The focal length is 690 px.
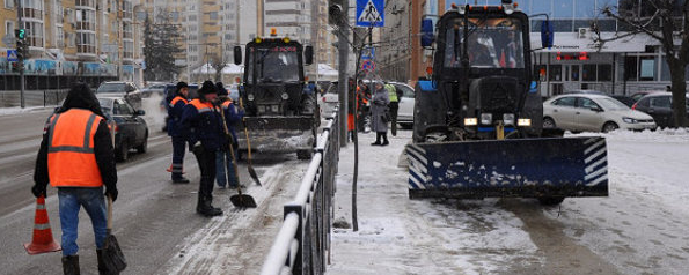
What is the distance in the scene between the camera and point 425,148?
27.6ft

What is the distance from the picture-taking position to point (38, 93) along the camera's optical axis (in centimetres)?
5116

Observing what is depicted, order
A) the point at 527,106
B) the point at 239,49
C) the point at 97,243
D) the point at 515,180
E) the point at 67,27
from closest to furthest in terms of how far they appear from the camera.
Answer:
the point at 97,243
the point at 515,180
the point at 527,106
the point at 239,49
the point at 67,27

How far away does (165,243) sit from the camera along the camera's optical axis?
7306 millimetres

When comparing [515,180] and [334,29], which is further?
[334,29]

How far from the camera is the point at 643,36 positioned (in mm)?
45346

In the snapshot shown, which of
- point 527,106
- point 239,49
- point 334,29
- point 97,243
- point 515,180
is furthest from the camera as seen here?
point 239,49

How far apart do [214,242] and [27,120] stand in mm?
29251

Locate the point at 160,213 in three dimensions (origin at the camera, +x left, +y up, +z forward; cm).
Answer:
(241, -99, 900)

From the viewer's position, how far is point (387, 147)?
17.5 m

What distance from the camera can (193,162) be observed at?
15048mm

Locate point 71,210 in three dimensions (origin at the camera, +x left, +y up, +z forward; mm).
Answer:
(2300, -619, 5786)

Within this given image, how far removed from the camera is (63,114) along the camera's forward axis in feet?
18.8

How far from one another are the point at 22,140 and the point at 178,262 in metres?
16.9

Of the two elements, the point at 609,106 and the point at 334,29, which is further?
the point at 609,106

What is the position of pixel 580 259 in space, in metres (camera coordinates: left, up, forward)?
(-2.25, -1.16, 6.59)

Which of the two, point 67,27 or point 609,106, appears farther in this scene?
point 67,27

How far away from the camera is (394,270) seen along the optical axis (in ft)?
19.8

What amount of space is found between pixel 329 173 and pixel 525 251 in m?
2.11

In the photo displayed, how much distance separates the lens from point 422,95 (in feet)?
35.8

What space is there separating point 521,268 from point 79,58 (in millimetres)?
70180

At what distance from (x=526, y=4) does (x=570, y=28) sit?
144 inches

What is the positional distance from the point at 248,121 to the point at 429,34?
5.97 metres
